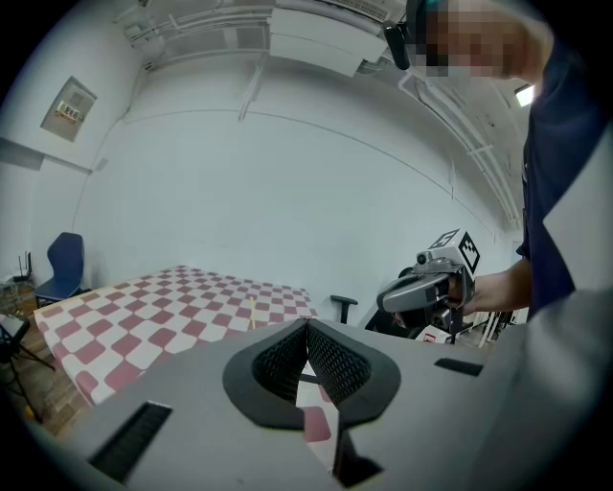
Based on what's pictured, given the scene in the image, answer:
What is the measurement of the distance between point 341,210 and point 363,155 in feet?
1.90

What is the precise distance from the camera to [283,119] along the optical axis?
99.4 cm

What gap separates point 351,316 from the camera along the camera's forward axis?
1.19 metres

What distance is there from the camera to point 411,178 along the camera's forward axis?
1.23m

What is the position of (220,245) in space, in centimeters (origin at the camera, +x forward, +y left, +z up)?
(97.3, 62.7, 0.0)

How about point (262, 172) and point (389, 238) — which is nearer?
point (262, 172)

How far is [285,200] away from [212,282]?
75.0 cm

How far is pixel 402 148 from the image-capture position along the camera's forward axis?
1.21 meters

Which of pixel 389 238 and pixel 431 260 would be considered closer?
pixel 431 260

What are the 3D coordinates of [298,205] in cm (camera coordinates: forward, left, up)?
(105.2, 5.8, 30.0)

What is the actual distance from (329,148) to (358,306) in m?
1.39

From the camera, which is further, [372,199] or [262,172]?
[372,199]

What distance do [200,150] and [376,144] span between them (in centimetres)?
157.9

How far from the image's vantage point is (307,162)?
104.8 cm

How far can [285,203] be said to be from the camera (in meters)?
1.04

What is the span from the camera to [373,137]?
1142mm

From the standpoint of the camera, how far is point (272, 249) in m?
1.04

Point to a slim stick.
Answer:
(252, 308)
